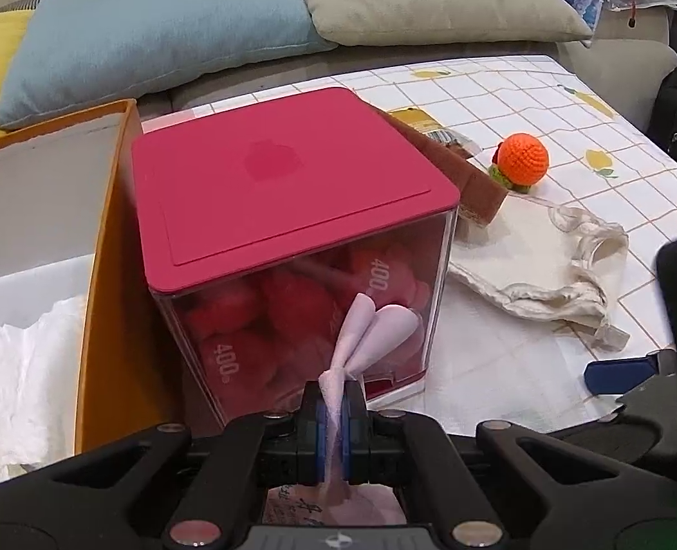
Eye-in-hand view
From where this photo was taken, how far away is the open orange box at <105, 260>? In cm, please. Roughly is fine.

roughly 16 centimeters

Looking at this photo, is pixel <542, 66> farther from the camera than the crimson lid at <272, 183>?

yes

In this image, which is closer: pixel <252, 140> or the pale pink ribbon bow at <369, 336>?

the pale pink ribbon bow at <369, 336>

Pixel <648, 57> and pixel <125, 259>: which one is nearer to the camera?

pixel <125, 259>

Tell me the distance from the viewpoint to pixel <573, 148>. In cm, please. Roughly is fine.

roughly 43 centimeters

Can you tell how far pixel <197, 401> is from the camera? In cm, please. Roughly is fine.

roughly 24 centimeters

What depth does the camera see pixel <192, 515> at? In cm, please. Roughly is fine.

roughly 6 centimeters

I'd like to know the distance between the pale pink ribbon bow at <369, 336> and the crimson lid at <272, 183>. In cm, please. Roughly is fine.

roughly 7 centimeters

